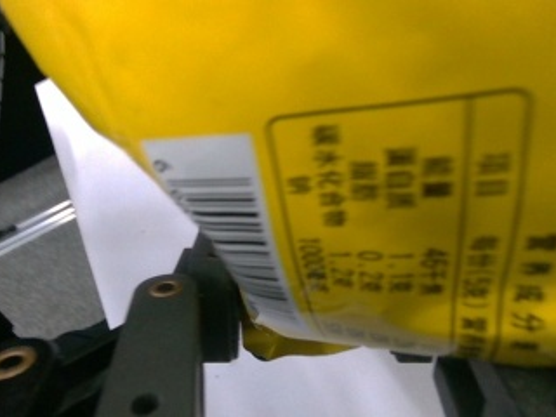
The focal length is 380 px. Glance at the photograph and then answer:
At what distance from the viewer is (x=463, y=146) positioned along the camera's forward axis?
4.2 cm

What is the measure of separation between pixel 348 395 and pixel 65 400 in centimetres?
11.5

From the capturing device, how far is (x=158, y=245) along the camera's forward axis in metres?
0.209

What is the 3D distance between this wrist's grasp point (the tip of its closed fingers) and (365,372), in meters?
0.078

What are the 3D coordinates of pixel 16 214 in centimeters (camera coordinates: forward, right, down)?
(123.0, -86.7, 2.0)

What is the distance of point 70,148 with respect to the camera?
0.901 ft

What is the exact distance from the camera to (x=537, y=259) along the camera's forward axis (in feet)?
0.157

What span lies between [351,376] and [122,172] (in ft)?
0.617

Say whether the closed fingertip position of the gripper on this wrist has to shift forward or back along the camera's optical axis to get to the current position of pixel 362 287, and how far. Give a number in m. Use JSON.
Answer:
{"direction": "back", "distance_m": 0.056}

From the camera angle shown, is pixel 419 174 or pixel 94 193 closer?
pixel 419 174

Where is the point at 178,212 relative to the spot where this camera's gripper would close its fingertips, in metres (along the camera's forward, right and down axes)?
(0.108, -0.066, -0.004)

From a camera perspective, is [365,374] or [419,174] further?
[365,374]

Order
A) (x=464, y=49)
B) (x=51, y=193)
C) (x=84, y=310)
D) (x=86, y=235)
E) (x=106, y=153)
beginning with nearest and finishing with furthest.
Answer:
(x=464, y=49) < (x=86, y=235) < (x=106, y=153) < (x=84, y=310) < (x=51, y=193)

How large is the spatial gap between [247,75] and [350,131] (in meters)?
0.014

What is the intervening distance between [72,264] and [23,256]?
0.182m

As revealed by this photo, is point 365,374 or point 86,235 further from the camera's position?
point 86,235

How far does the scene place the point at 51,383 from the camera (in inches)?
2.32

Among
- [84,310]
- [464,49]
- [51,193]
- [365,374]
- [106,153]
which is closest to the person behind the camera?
[464,49]

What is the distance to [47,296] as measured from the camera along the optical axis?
1.022 m

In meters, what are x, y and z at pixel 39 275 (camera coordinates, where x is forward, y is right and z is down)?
(1.067, -0.686, 0.192)

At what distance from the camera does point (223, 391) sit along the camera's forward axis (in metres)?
0.158

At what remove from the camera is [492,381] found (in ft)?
0.188

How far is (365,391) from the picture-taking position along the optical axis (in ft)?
0.488

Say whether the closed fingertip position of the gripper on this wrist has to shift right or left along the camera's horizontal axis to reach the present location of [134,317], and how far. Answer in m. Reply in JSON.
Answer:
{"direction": "left", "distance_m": 0.033}

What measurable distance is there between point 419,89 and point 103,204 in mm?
231

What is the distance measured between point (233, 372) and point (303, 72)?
0.489ft

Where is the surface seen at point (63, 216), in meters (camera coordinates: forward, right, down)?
(1.199, -0.690, 0.025)
